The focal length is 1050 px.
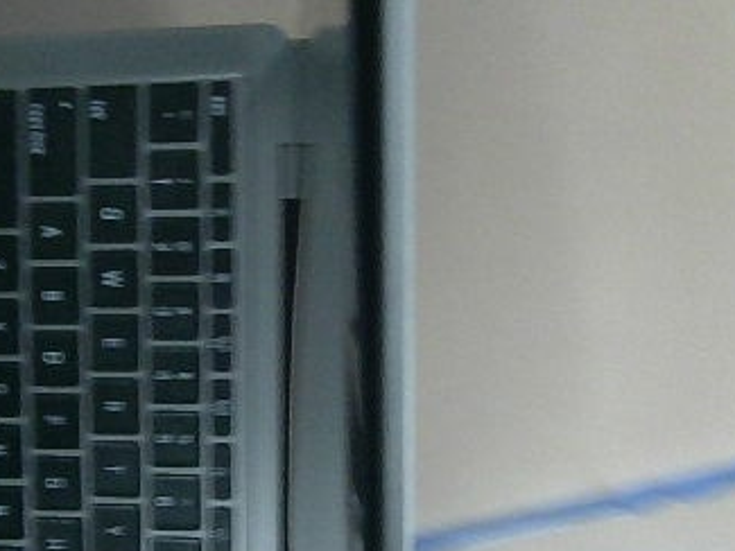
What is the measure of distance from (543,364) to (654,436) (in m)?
0.05

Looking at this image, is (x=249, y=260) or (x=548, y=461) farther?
(x=548, y=461)

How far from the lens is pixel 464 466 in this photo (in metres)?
0.36

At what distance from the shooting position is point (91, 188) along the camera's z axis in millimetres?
296

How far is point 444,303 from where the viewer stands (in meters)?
0.36

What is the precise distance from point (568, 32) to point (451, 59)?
0.131 ft

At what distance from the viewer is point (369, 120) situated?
0.334ft

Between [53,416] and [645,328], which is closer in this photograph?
[53,416]

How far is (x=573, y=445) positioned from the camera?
366 mm

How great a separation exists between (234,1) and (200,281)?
0.348ft

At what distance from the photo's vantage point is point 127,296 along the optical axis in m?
0.29

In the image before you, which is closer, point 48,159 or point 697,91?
point 48,159

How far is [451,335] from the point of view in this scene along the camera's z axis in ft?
1.18

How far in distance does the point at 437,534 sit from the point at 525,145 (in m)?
0.14

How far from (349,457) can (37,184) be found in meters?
0.22

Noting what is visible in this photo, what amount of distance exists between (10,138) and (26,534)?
0.12 metres

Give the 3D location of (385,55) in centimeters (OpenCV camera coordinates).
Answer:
(0.2, -2.0, 9.9)

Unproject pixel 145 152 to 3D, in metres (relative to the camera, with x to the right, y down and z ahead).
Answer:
(-0.062, -0.034, 0.293)

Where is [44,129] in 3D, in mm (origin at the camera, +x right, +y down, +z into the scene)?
(-92, -41, 299)

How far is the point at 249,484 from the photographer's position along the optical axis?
293 mm

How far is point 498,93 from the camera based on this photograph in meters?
0.36
